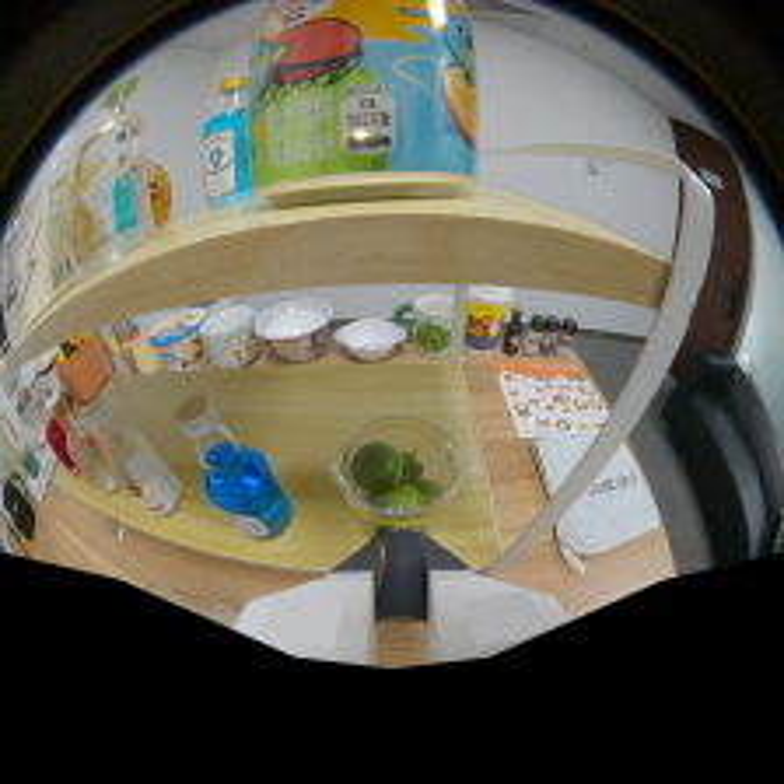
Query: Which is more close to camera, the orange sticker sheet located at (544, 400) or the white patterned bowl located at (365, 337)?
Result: the orange sticker sheet
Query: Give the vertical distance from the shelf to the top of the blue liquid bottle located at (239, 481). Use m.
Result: approximately 0.10 m
